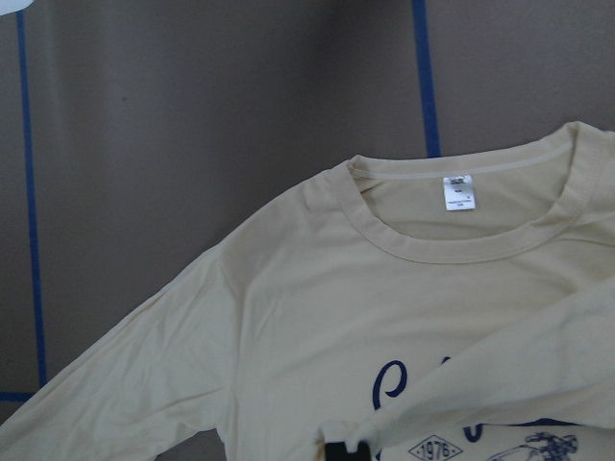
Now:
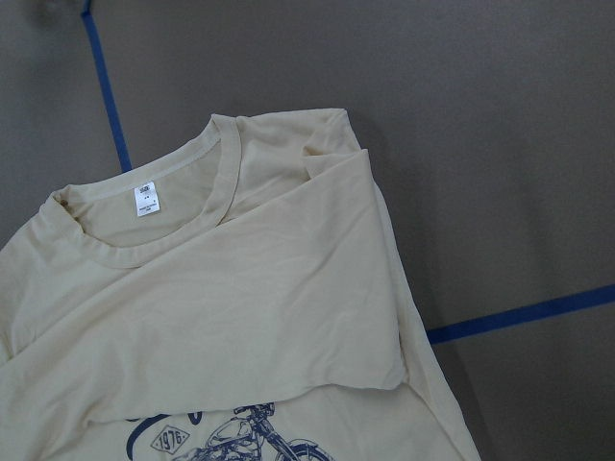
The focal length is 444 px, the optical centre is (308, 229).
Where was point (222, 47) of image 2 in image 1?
[597, 48]
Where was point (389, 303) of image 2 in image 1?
out of view
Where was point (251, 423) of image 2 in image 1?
[545, 454]
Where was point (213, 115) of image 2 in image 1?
[577, 123]
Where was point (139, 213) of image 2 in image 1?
[448, 207]
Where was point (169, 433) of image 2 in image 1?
[435, 444]
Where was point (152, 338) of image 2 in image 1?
[436, 342]
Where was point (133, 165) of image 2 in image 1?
[443, 150]
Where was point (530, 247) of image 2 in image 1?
out of view
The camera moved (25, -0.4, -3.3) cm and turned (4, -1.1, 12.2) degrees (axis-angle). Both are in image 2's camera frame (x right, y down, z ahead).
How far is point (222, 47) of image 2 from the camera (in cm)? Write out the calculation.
Match in image 1: (597, 48)
Lens distortion: small
With the camera's turn undone = (597, 48) rotated by (-4, 1.1, -12.2) degrees = (559, 25)
Parallax in x = 559 - 222 = 337 px
Pixels from centre = 559 - 308 = 251 px
Depth = (focal length × move right - pixels from centre × move ahead) / parallax = (444 × 25 - 251 × (-3.3)) / 337 = (11100 - (-828.3)) / 337 = 11928.3 / 337 = 35.4 cm
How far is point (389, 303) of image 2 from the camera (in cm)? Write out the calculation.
Match in image 1: out of view, so can't triangulate
Depth ≈ 28.9 cm
